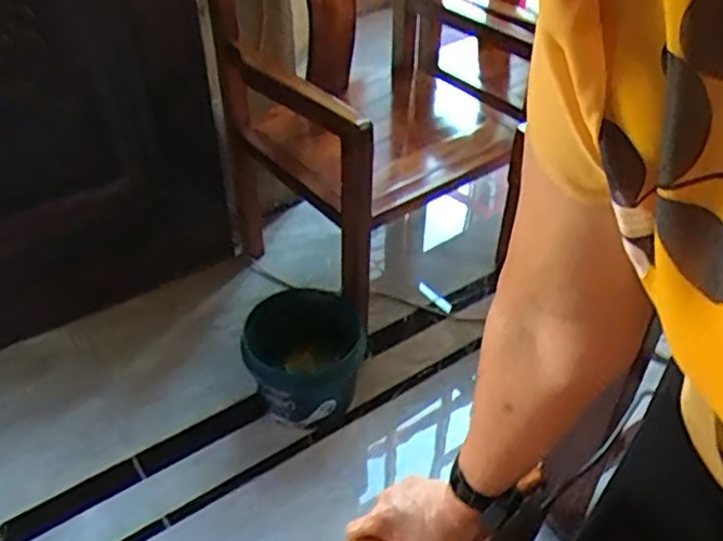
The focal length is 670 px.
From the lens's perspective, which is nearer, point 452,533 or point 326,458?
point 452,533

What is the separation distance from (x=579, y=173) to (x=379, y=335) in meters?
1.346

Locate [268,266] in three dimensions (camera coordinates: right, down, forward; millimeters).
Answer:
(-255, -10, 1851)

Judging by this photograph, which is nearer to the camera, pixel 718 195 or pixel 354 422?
pixel 718 195

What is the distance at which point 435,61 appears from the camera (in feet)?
6.199

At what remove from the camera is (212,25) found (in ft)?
4.797

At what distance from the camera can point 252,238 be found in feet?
6.323

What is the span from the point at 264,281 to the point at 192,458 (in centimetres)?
53.6

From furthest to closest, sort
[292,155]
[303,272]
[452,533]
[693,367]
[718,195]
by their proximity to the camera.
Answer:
[303,272], [292,155], [452,533], [693,367], [718,195]

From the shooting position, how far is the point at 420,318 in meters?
1.698

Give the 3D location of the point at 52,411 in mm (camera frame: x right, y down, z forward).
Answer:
(-667, 305, 1448)

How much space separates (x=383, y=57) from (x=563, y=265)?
1589mm

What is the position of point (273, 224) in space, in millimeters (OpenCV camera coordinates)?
(-263, -137, 2003)

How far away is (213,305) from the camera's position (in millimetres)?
1879

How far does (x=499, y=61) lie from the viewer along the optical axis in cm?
206.9

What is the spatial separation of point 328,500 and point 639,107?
124.5 cm

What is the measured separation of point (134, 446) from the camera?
4.863 ft

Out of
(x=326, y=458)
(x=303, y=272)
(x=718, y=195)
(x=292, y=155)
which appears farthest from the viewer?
(x=303, y=272)

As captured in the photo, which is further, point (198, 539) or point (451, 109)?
point (451, 109)

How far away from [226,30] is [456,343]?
0.894 metres

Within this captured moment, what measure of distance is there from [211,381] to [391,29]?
1.044 meters

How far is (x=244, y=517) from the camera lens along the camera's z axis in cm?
131.8

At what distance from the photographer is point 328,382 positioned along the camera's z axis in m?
1.384
